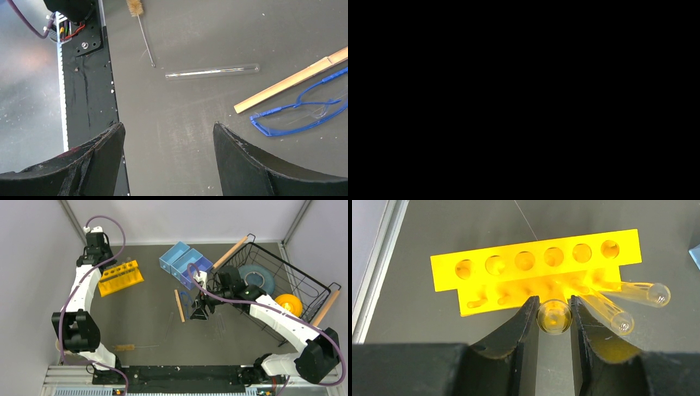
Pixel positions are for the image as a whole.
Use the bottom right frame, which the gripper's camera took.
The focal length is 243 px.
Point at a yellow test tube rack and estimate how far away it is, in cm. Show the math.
Position in the image: (537, 256)
Edge pixels: (434, 287), (641, 259)
Span in the image = sqrt((641 - 434)**2 + (287 - 259)**2) = 209 px
Actual span ~ 22.7 cm
Distance = focal length * actual span / span in the image = 243 * 22.7 / 209 = 26.4 cm
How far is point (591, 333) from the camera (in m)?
0.088
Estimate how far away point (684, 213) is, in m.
0.374
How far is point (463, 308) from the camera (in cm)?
33.4
